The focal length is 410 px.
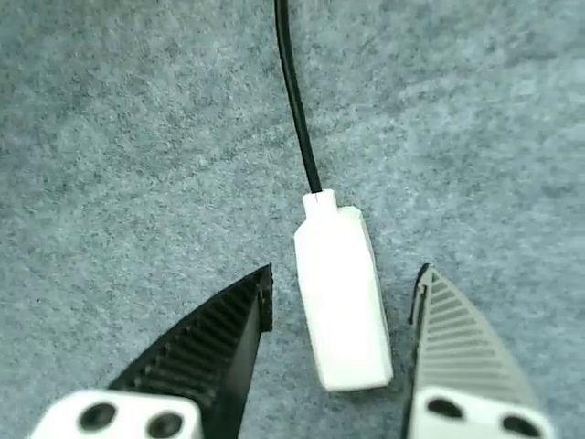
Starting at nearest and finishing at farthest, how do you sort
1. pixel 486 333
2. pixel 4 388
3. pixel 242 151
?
pixel 486 333 → pixel 242 151 → pixel 4 388

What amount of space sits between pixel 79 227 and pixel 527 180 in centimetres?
16.3

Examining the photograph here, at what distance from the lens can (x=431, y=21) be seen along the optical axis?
0.110 metres

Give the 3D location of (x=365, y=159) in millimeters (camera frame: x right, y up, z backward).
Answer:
(22, 18, -126)

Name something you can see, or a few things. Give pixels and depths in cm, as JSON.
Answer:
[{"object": "white connector", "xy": [342, 297], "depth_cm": 12.1}]

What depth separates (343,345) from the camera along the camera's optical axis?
0.123 m

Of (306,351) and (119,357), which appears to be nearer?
(306,351)

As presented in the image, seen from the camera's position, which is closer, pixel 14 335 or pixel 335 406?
pixel 335 406

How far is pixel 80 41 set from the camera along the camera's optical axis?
0.145m

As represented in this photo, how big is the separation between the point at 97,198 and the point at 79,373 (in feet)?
0.305

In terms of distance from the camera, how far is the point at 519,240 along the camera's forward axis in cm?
12.0

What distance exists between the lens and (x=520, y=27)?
0.104m

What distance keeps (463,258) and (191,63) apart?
0.106 meters

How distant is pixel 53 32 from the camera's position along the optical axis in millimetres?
147

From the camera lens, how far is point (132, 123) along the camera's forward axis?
0.148 meters

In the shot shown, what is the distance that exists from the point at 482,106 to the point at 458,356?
0.066 meters

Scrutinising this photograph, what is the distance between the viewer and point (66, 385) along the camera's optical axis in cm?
20.4

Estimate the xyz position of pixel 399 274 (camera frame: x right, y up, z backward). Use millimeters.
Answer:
(35, -18, -134)
